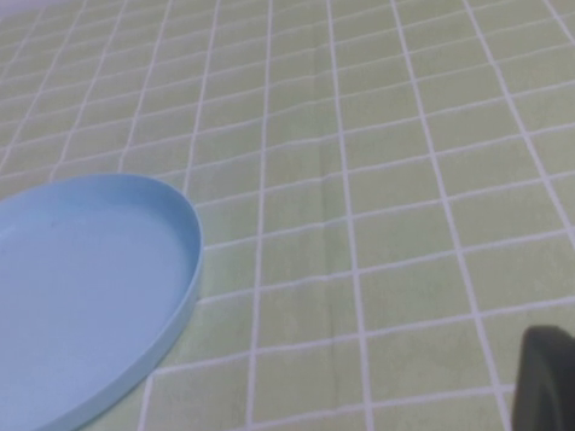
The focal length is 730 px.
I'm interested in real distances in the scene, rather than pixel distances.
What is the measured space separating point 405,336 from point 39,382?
17.0 cm

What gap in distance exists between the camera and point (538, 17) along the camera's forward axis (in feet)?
1.577

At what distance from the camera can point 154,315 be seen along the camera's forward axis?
353mm

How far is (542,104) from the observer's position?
406 mm

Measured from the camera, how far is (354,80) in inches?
18.95

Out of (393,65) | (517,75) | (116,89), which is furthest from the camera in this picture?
(116,89)

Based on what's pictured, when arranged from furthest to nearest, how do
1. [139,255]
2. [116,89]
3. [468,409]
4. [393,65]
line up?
1. [116,89]
2. [393,65]
3. [139,255]
4. [468,409]

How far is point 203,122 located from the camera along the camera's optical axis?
496 millimetres

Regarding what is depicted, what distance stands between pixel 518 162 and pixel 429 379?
0.141 meters

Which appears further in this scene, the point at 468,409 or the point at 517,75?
the point at 517,75

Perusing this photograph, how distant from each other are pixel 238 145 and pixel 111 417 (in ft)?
0.657

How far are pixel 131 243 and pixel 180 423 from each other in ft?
0.427

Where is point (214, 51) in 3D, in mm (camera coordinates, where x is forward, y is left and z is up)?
(582, 57, 128)

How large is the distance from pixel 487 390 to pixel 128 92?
1.274ft

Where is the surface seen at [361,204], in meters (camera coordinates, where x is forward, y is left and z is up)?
(0.379, -0.038, 0.006)

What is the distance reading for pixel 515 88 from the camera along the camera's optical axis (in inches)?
16.74

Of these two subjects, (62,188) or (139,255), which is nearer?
(139,255)

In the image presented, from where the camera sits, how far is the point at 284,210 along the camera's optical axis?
0.392 m

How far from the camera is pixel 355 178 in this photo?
39.8 cm

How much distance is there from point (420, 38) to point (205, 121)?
0.512 ft

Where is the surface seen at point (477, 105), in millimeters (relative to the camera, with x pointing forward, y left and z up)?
(421, -108, 63)

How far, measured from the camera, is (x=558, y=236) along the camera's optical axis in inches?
12.92

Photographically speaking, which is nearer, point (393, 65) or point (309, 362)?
point (309, 362)
